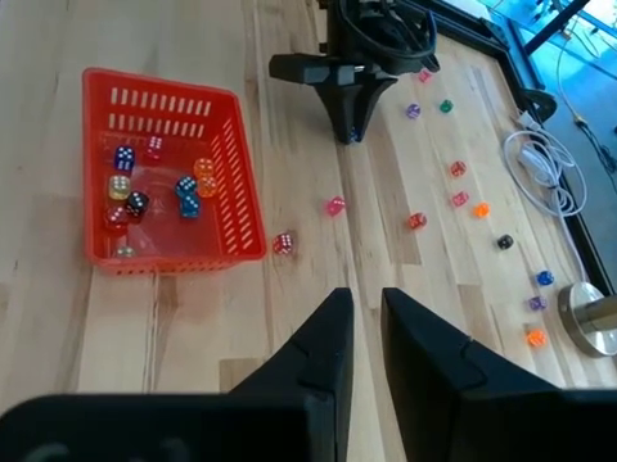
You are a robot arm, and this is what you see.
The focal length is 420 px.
For point [559, 229] versus point [109, 82], closer to the camera is point [109, 82].
The image puts point [75, 372] at a depth of 26.9 cm.
Straight-line distance, point [559, 229] to point [27, 309]: 65.3 cm.
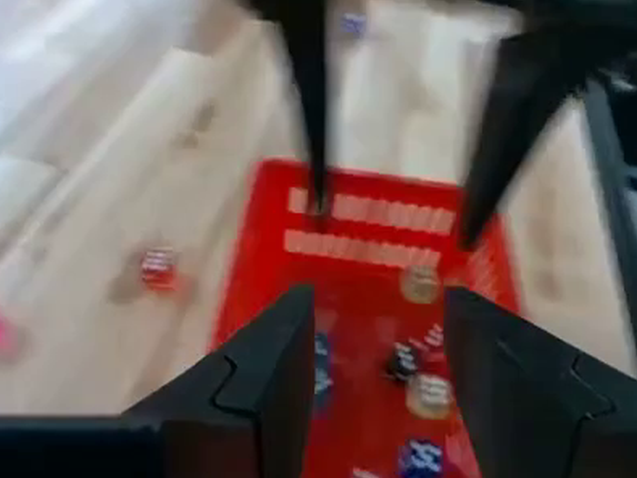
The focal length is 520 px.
For point [210, 301] versus point [624, 8], closer to the camera is point [624, 8].
The image puts point [154, 339] at a depth of 23.9 cm.
Straight-line distance, point [226, 154] to point [292, 204]: 9.4 cm.
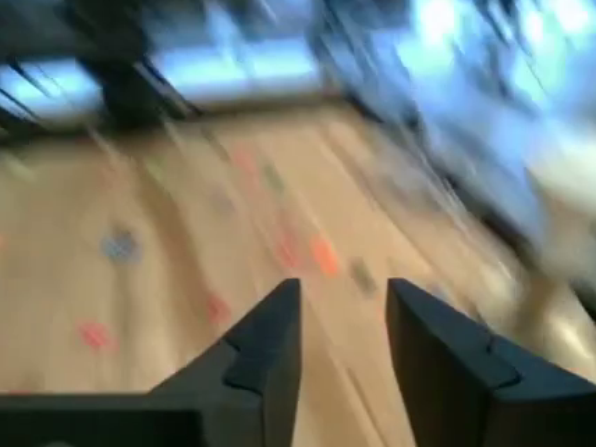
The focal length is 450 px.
For point [38, 426] versus point [212, 353], closer to the camera is point [38, 426].
The image puts point [547, 181] at a depth of 30.4 cm.
Straight-line distance, point [325, 163] to point [547, 181]: 36.4 cm.
